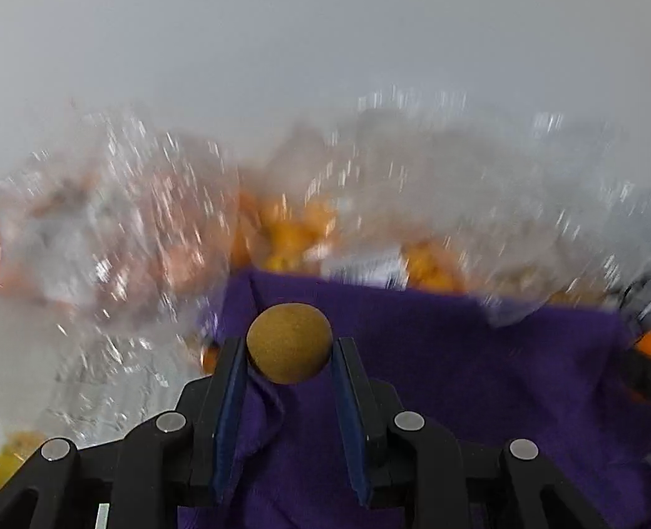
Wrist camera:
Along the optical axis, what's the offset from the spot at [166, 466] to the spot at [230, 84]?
194mm
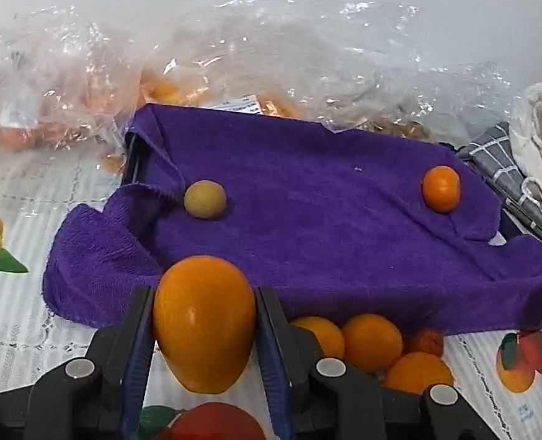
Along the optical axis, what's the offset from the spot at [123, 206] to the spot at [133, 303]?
-98mm
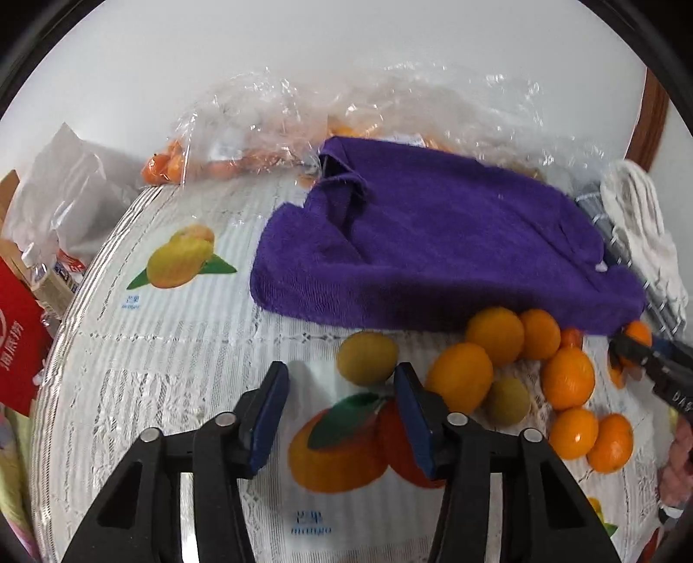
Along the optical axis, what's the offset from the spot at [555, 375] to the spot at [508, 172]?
141mm
